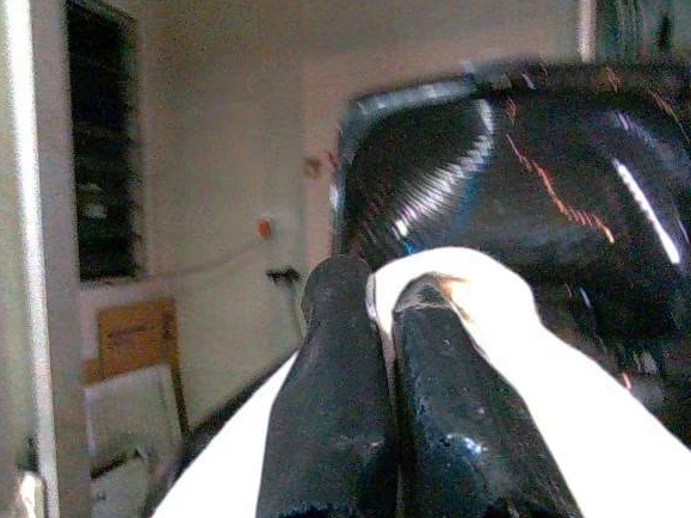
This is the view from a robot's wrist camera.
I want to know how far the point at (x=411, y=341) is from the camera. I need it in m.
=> about 0.071 metres
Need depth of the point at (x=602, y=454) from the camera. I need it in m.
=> about 0.068 metres
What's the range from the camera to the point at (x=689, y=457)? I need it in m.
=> about 0.076 metres
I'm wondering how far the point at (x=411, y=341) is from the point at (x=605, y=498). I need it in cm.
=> about 3.2 centimetres
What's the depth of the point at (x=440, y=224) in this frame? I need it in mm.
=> about 527 millimetres
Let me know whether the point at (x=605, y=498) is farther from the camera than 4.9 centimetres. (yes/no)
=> yes
